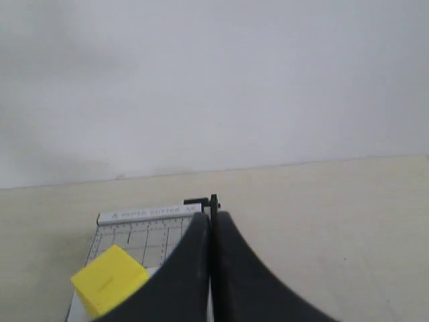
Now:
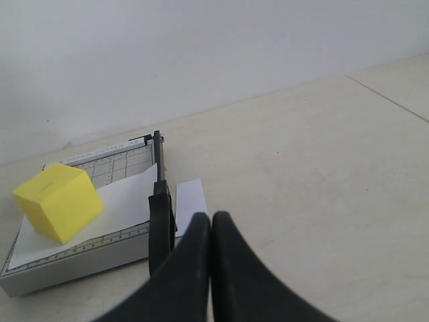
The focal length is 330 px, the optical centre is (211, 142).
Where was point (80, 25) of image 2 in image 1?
[154, 72]
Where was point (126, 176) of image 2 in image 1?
hidden
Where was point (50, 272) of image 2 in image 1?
out of view
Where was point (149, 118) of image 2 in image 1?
[205, 164]
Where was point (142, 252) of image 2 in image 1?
out of view
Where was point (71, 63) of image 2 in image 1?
[137, 105]
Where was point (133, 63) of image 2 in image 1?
[199, 112]
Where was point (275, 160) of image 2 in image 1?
[342, 268]
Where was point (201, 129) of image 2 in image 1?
[259, 193]
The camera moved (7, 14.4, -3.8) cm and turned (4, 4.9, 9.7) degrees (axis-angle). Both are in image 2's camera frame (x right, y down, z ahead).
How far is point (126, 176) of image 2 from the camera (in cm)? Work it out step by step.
Same point in image 1: hidden, so can't triangulate
Estimated depth ≈ 46.8 cm
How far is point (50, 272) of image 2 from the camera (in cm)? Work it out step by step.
Same point in image 1: out of view, so can't triangulate
Estimated depth ≈ 35.6 cm
